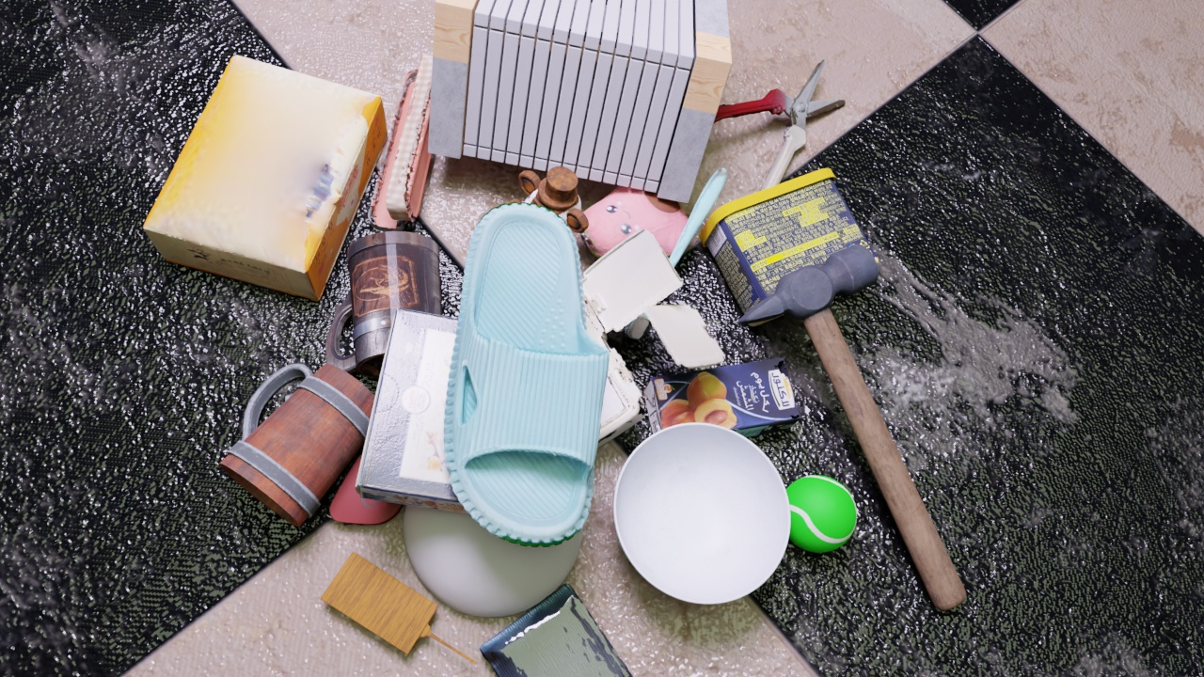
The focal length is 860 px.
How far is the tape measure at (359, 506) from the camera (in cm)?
71.6
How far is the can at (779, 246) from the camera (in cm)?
82.9
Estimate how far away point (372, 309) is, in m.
0.714
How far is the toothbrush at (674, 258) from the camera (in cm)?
80.4
